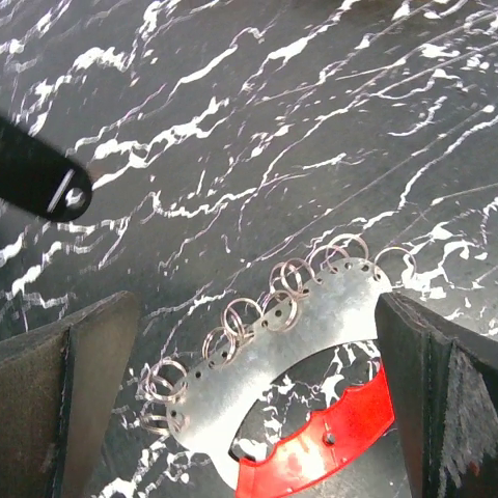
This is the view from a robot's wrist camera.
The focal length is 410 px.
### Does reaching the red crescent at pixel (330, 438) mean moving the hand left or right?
Right.

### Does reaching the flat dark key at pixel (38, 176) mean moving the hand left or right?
Left.

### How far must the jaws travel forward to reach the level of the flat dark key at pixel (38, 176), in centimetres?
1.5 cm.

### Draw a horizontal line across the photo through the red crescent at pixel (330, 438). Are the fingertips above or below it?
Above.

